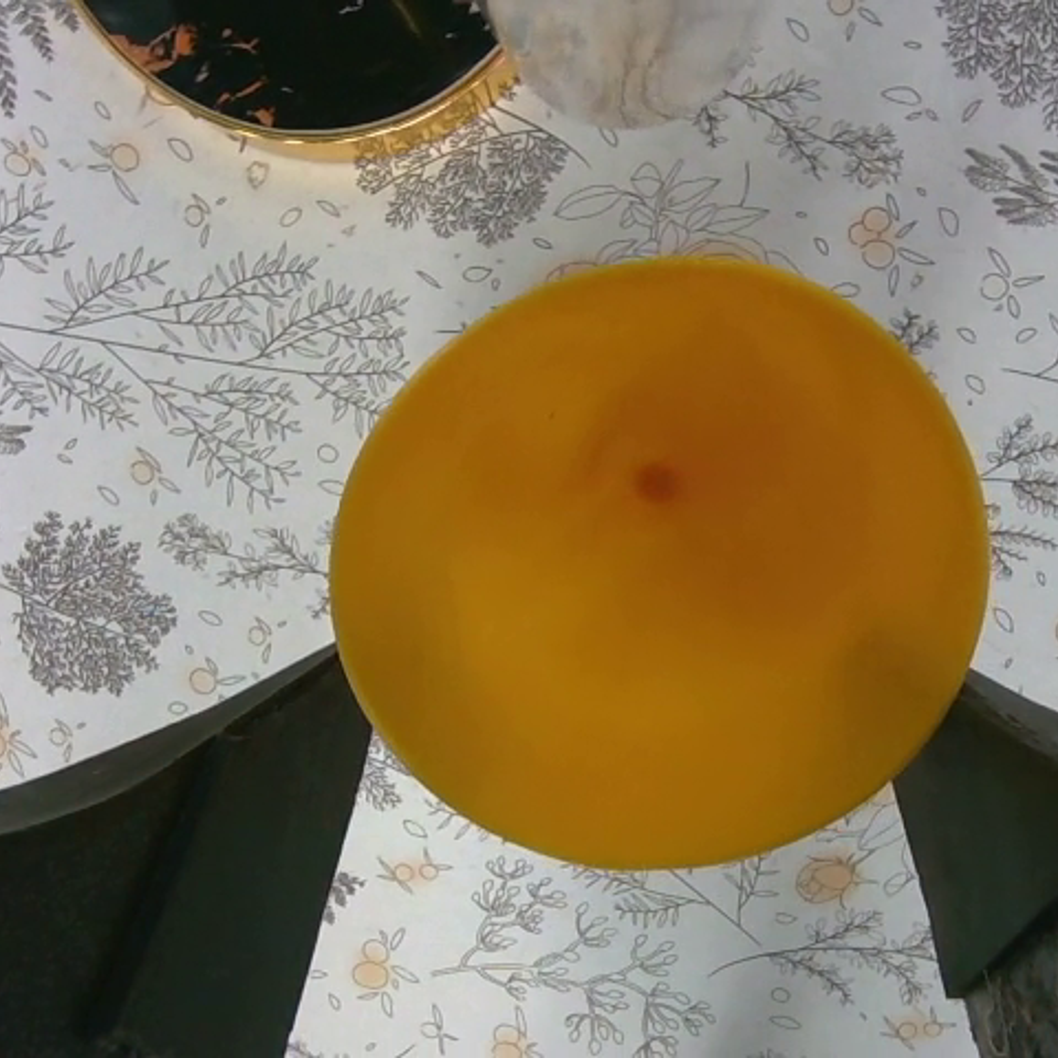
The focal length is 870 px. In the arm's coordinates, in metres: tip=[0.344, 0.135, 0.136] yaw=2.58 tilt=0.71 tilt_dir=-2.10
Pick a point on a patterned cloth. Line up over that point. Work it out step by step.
Patterned cloth: at (173, 314)
Where the gripper would land: (625, 646)
Offset right in the image ≈ -0.148 m
Offset up in the image ≈ 0.070 m
Image right, in the arm's axes = (cos(yaw), sin(yaw)) = (cos(2.58), sin(2.58)) = (-0.846, 0.533)
Image up, in the arm's axes = (-sin(yaw), cos(yaw)) = (-0.533, -0.846)
Move = offset right × image right + offset up × image up = -0.148 × (-0.846, 0.533) + 0.070 × (-0.533, -0.846) = (0.088, -0.138) m
New position = tip + move = (0.344, 0.135) + (0.088, -0.138) = (0.432, -0.003) m
Length of the move = √(0.088² + (-0.138)²) = 0.164 m
Lined up to begin with (within 0.02 m)? 0.164 ≥ 0.02, so no
